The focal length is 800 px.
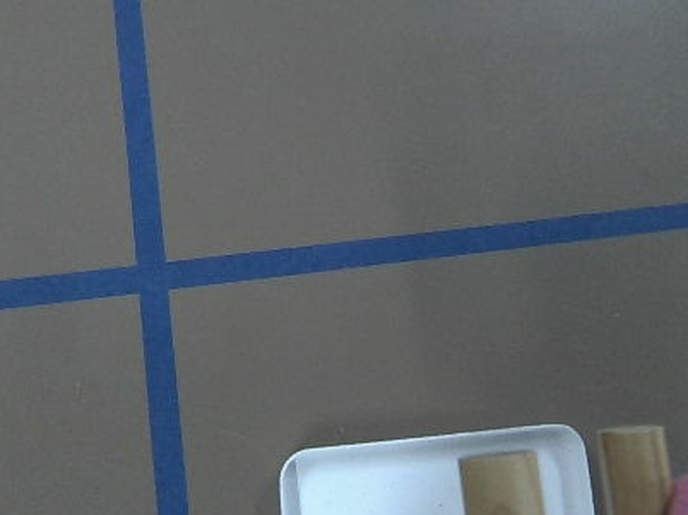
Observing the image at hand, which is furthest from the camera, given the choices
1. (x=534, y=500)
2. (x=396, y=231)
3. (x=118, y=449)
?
(x=396, y=231)

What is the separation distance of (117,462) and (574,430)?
156 millimetres

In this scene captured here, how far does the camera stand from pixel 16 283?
0.276 meters

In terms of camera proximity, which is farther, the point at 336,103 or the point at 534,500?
the point at 336,103

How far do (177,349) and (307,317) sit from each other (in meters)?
0.047

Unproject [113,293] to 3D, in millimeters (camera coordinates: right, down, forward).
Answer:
(-80, 13, 279)

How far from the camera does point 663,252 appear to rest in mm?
306

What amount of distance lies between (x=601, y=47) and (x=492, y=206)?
0.084 metres

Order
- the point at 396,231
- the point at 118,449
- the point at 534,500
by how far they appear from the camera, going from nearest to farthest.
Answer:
the point at 534,500 < the point at 118,449 < the point at 396,231

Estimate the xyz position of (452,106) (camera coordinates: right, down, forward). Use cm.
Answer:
(4.2, -5.9, 30.8)

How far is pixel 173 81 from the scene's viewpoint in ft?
0.974

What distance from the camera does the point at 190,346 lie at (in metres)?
0.278

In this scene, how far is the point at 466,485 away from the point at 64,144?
0.617ft

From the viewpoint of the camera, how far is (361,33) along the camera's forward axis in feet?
1.015

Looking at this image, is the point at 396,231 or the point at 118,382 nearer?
the point at 118,382

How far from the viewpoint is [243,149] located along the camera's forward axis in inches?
11.60

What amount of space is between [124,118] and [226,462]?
12.9cm

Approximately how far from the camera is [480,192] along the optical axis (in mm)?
302

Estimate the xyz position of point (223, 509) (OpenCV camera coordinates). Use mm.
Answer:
(-40, 84, 269)

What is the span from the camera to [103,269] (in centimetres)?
28.0

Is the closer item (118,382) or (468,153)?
(118,382)

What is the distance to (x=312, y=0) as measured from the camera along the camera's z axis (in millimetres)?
310

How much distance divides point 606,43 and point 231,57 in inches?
5.94
